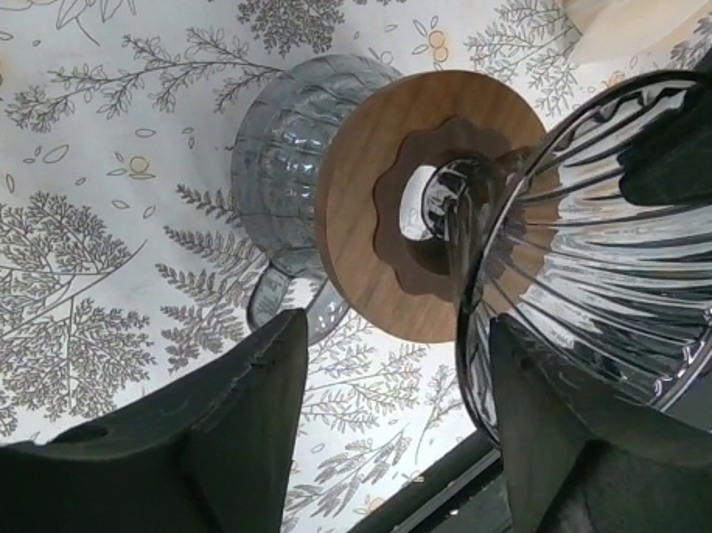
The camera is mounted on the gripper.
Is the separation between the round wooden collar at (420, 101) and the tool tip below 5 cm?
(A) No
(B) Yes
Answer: A
